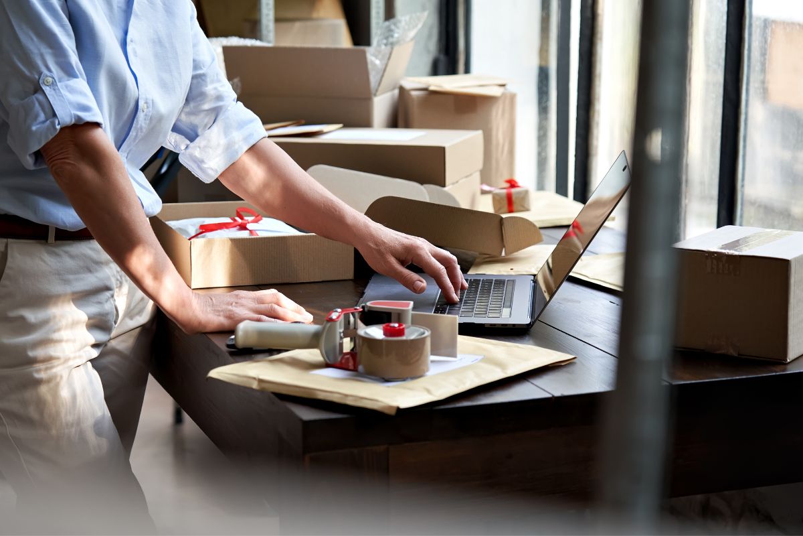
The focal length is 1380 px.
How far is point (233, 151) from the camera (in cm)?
190.2
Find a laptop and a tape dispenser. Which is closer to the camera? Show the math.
Laptop: pixel (516, 289), depth ≈ 182.6 cm
Tape dispenser: pixel (350, 338), depth ≈ 154.6 cm
Comparison: 154.6 < 182.6
Answer: tape dispenser
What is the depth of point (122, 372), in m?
1.80
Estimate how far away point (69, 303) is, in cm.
167.5
